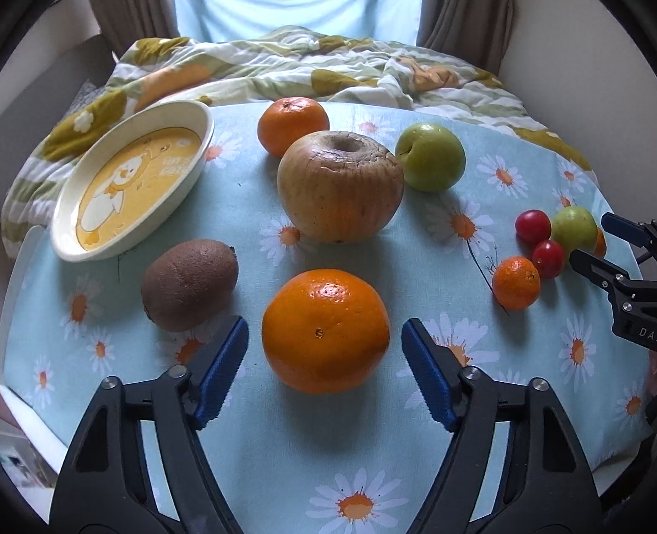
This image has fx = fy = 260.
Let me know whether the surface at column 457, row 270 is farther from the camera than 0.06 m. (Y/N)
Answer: Y.
